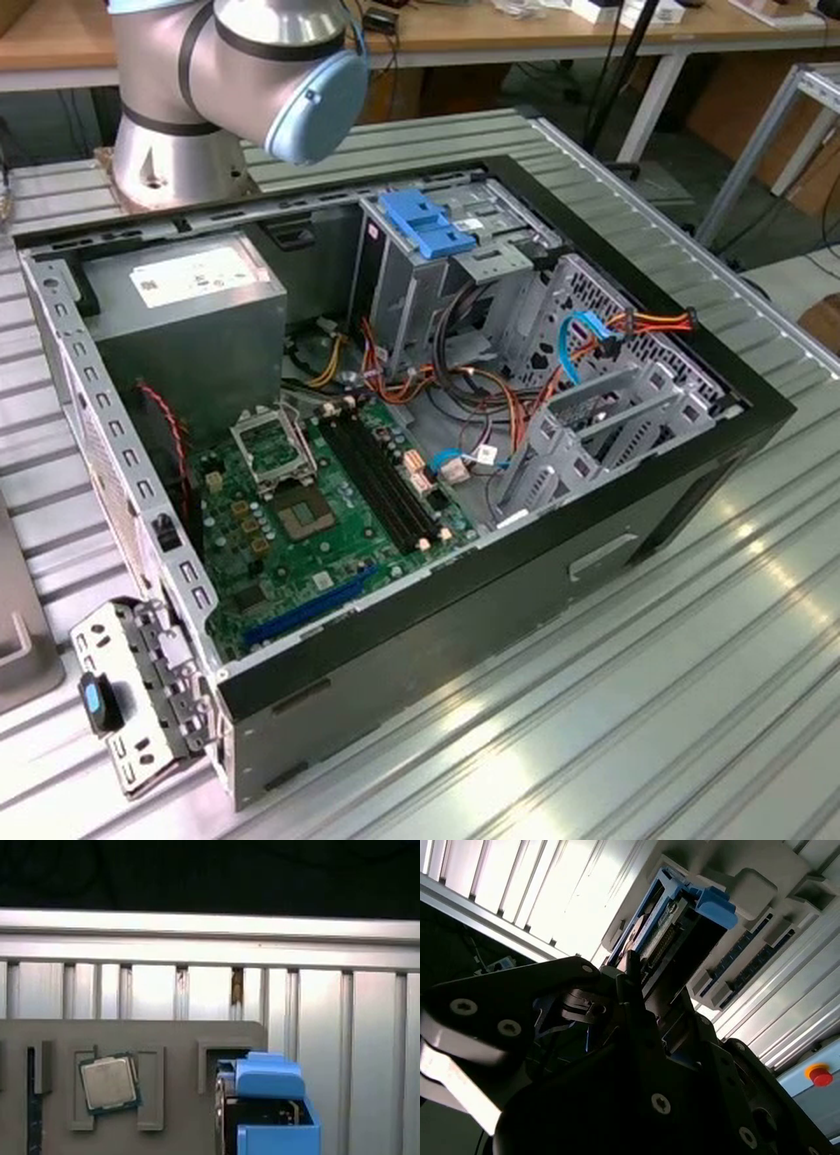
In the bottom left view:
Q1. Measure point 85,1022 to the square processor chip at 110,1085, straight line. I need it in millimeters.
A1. ~49 millimeters

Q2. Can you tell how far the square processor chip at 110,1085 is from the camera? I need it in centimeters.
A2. Roughly 34.9 centimeters from the viewpoint.

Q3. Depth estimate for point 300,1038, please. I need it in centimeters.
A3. Around 37.3 centimeters.

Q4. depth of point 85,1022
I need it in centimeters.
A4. Roughly 36.5 centimeters from the viewpoint.

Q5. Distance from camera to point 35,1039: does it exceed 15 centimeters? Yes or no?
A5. Yes

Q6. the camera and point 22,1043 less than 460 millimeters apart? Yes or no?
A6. Yes

